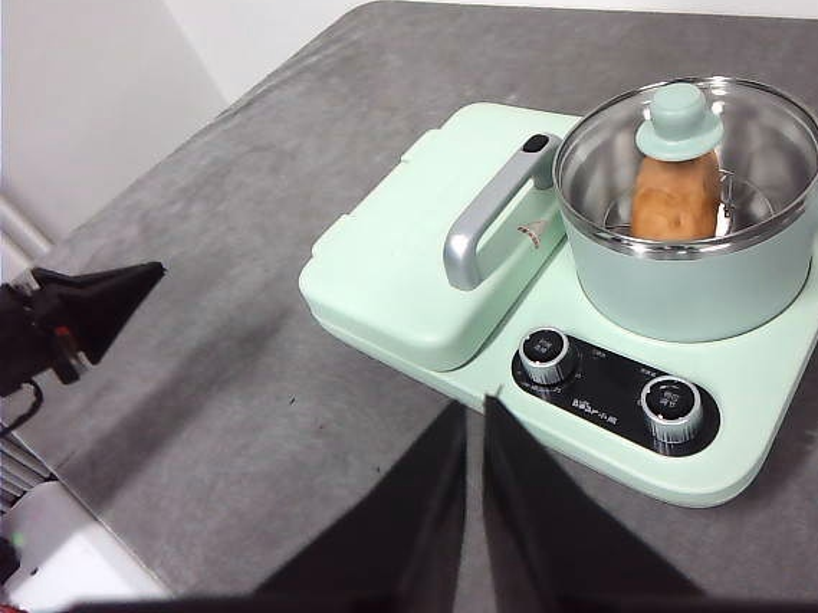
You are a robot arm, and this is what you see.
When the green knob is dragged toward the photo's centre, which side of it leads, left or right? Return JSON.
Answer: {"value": "left"}
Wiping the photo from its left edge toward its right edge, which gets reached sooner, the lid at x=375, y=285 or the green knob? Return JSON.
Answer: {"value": "the lid"}
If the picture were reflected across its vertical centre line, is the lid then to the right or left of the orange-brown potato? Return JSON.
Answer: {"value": "right"}
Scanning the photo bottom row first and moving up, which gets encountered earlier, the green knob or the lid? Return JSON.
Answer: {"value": "the lid"}
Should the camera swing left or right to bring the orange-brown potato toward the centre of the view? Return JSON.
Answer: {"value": "right"}
